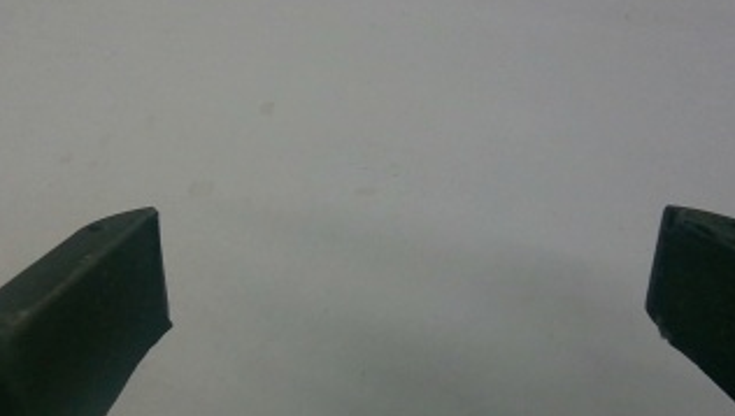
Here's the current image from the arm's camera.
[INFO] the surface at 217,126 camera depth: 0.20 metres
[INFO] additional distance the surface at 587,68 beyond the surface at 594,349: 0.06 metres
[INFO] the surface at 650,24/the surface at 175,19 farther from lens: the surface at 175,19
